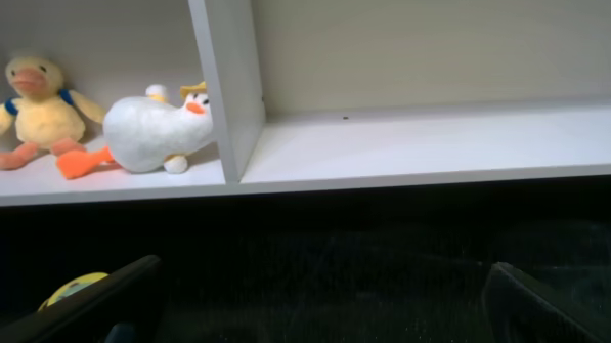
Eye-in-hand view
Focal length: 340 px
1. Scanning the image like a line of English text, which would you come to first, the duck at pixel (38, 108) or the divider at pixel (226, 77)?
the duck
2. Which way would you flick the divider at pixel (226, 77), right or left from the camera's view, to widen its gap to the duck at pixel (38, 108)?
right
